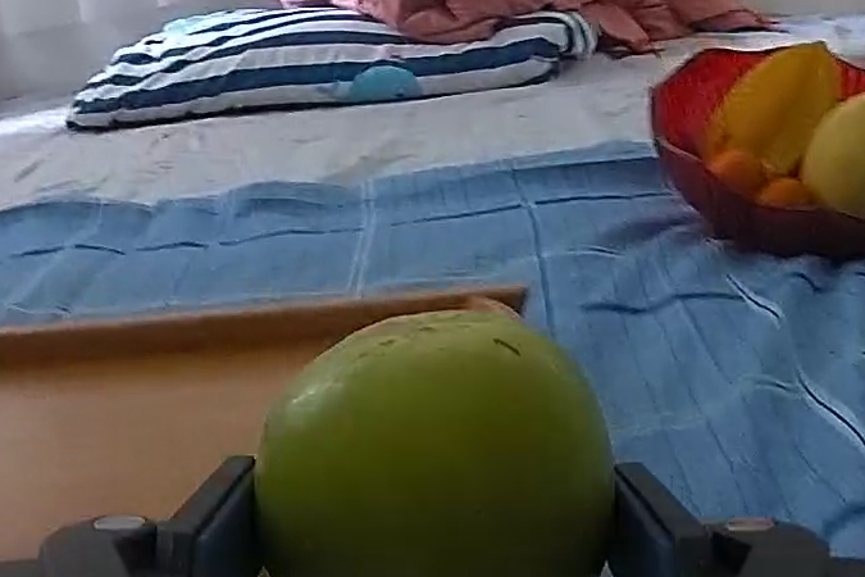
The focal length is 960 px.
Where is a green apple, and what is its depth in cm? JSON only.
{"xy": [436, 460], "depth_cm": 11.3}
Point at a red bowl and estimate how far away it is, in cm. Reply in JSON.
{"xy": [686, 96], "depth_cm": 62.6}
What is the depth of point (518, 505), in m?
0.113
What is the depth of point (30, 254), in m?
0.648
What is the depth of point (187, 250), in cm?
62.8
